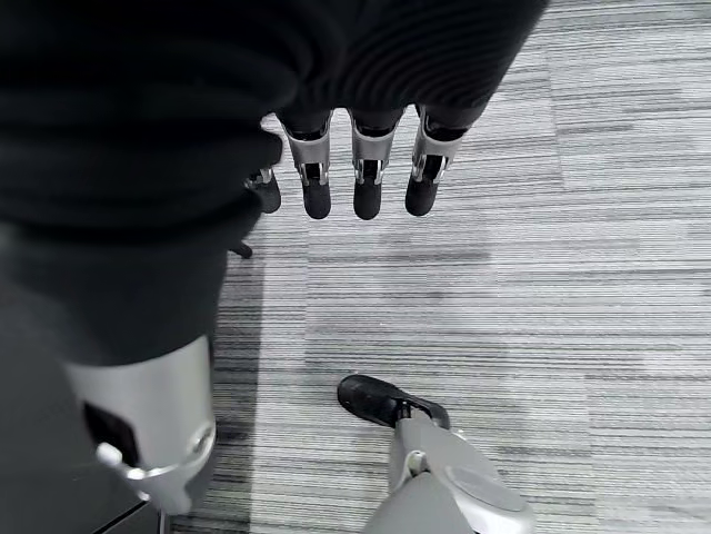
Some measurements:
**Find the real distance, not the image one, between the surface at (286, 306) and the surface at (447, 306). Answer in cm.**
Approx. 29.2 centimetres.

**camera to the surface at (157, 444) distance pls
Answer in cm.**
Approx. 7.9 centimetres.

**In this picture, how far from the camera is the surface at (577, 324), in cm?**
Approx. 57.2 centimetres.

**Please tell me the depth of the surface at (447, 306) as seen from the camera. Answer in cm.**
Approx. 61.0 centimetres.

